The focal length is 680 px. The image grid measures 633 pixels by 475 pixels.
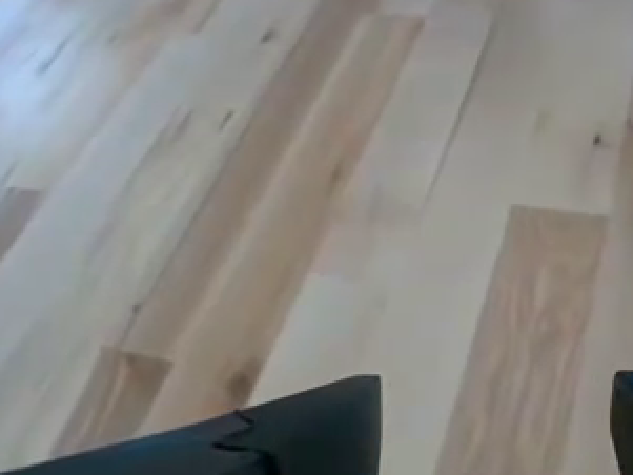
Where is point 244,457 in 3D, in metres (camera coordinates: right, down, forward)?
(-0.006, 0.020, 0.063)

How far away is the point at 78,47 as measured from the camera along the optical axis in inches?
20.27

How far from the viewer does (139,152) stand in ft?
1.392

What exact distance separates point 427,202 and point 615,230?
0.092m

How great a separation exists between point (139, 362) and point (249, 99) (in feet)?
0.583

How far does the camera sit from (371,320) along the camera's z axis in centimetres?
30.5

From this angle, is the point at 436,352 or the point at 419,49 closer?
the point at 436,352

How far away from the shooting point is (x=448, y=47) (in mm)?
412

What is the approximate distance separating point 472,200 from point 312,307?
9.4cm

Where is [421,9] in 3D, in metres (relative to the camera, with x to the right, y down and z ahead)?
(0.069, -0.146, 0.442)

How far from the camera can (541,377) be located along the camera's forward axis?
0.866 ft

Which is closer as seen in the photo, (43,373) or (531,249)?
(531,249)

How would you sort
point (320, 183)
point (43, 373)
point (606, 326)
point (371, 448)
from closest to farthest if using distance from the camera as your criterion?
point (371, 448) < point (606, 326) < point (43, 373) < point (320, 183)

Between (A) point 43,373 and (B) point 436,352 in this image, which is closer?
(B) point 436,352

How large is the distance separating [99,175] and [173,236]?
77 millimetres

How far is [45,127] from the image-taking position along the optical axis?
18.28 inches

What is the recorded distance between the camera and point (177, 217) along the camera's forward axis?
381 millimetres

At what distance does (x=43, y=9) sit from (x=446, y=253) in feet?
1.313

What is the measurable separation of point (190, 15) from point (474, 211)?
0.914 ft

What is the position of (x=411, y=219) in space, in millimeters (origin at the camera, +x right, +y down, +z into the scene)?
(48, -9, 335)

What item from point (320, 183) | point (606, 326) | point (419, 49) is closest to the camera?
point (606, 326)

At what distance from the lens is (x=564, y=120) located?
34.9 centimetres

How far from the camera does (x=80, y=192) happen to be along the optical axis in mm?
416
